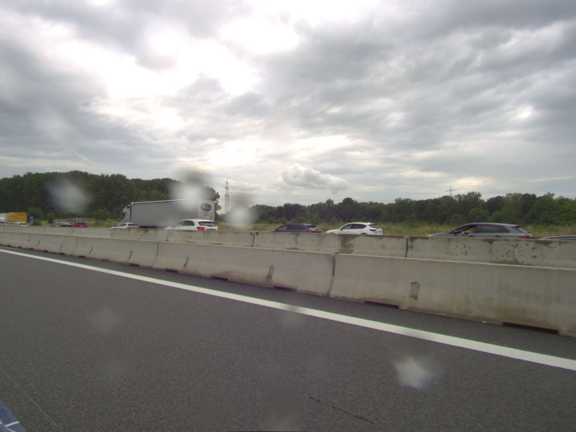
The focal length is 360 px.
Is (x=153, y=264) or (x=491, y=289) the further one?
(x=153, y=264)

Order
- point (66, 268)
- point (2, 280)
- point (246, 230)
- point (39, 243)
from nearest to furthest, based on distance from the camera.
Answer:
point (2, 280) < point (66, 268) < point (246, 230) < point (39, 243)

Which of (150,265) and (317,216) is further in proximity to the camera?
(317,216)

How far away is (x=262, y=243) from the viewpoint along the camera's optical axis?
45.1ft

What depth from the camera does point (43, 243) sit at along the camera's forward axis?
16480mm

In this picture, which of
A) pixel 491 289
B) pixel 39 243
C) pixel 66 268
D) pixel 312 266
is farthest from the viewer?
pixel 39 243

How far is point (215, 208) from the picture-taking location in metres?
38.6

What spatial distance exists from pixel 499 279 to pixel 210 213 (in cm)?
3475

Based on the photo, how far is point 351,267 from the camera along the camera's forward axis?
6.53 m

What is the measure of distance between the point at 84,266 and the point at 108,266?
2.80 feet

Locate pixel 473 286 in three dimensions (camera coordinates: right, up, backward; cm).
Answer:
(267, -99, -534)

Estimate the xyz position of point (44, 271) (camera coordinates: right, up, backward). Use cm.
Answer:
(-718, -160, -1018)

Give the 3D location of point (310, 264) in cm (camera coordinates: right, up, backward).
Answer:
(44, -92, -711)

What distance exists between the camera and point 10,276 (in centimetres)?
931

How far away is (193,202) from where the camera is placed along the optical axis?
125 ft

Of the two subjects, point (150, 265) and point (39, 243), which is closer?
point (150, 265)

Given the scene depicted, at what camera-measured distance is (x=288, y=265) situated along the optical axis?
740 cm

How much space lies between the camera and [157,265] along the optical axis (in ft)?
33.4

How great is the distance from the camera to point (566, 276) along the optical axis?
809cm

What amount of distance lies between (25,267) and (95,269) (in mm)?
2393

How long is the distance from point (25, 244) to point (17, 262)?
702cm

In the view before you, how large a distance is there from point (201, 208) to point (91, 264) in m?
25.5

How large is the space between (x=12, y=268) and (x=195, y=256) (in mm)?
6513
